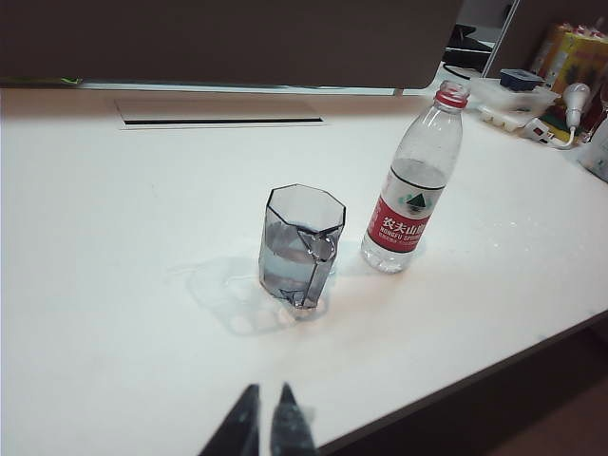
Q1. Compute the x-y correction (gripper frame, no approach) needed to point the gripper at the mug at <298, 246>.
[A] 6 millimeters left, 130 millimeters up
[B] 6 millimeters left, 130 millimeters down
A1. B

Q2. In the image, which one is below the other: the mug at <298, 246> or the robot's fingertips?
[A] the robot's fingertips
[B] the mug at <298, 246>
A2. A

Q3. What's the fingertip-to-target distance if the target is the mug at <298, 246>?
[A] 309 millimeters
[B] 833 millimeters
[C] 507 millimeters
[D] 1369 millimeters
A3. A

